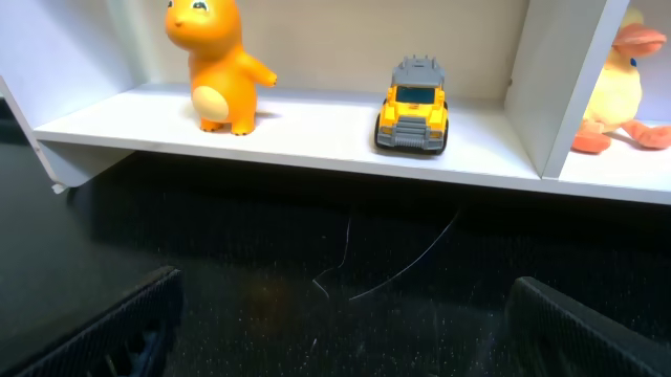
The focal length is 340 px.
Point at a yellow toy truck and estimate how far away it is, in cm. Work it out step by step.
Location: (413, 124)
Edges: (385, 100), (446, 106)
Span in pixels = √((446 - 385)² + (106 - 100)²) = 61 px
Real span ≈ 5.2 cm
Depth = focal length · real span / span in pixels = 340 · 5.2 / 61 = 29.0 cm
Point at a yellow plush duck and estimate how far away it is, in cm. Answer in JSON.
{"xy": [611, 110], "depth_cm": 29.9}
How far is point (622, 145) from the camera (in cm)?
30.9
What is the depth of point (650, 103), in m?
0.364
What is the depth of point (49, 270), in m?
0.323
